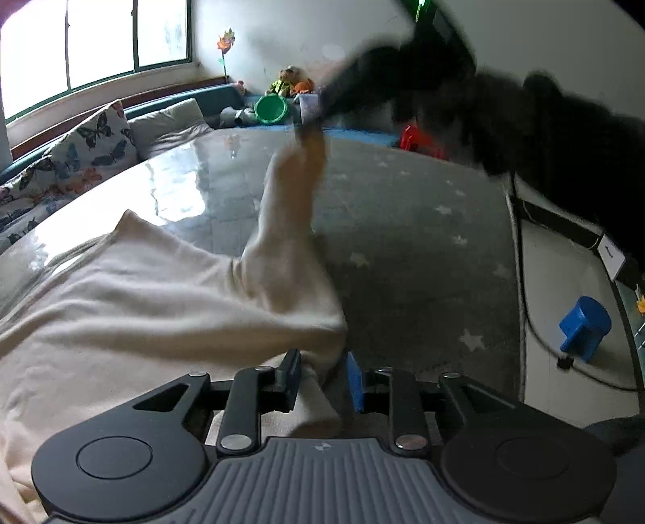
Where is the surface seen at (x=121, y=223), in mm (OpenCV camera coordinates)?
(-240, -73, 295)

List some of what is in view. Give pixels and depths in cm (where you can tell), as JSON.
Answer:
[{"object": "grey star-quilted bed", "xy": [411, 242], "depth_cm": 30.1}, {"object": "sleeve", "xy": [290, 202]}, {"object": "cream garment", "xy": [132, 306], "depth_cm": 21.7}]

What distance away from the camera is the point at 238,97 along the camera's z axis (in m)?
2.117

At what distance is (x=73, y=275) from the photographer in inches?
9.76

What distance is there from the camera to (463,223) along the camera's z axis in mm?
336

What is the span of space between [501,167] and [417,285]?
124mm

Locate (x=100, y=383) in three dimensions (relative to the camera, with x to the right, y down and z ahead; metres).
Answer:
(-0.160, 0.070, 0.163)

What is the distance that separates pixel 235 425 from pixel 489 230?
1.190ft

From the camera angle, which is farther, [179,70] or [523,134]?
[179,70]

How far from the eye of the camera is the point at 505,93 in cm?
15.8

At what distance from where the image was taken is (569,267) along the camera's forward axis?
1.360m

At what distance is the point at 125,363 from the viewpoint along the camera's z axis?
17.8 centimetres

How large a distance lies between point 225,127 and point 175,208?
6.658ft

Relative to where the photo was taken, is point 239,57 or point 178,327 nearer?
point 178,327

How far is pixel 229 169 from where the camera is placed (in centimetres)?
46.6

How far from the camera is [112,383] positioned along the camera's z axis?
0.165 m

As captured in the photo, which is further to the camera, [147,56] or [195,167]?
[147,56]

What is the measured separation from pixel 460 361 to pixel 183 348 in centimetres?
19.5
